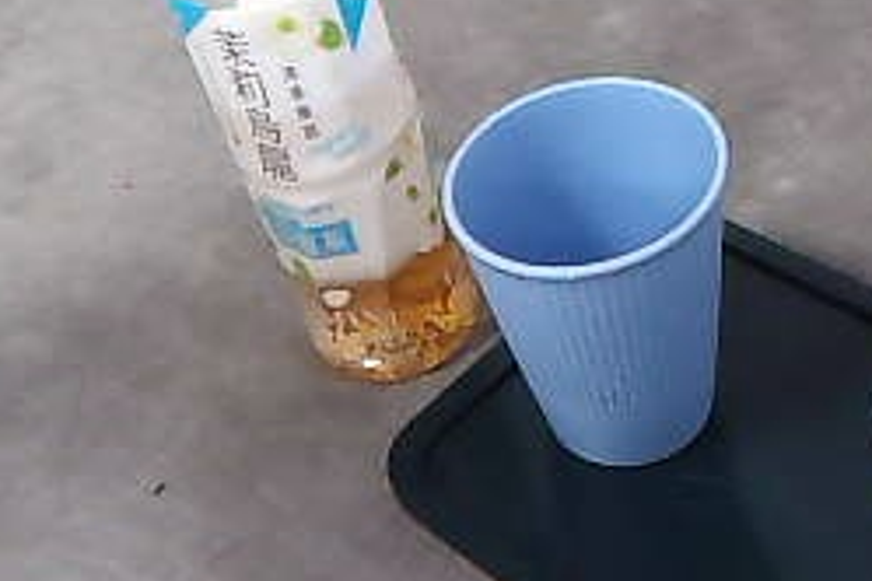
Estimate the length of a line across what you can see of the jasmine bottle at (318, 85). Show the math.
True span ≈ 5.9 cm
Edge pixels: (221, 118), (400, 59)
Span in pixels = sqrt((400 - 221)^2 + (118 - 59)^2) = 188 px
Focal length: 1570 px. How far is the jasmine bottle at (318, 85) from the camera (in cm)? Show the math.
Depth = focal length * true span / span in pixels = 1570 * 5.9 / 188 = 49.3 cm
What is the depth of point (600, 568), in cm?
49.2
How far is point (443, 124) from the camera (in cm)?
65.7
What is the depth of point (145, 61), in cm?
74.5
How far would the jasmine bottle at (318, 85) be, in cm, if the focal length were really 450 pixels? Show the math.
Depth = focal length * true span / span in pixels = 450 * 5.9 / 188 = 14.1 cm
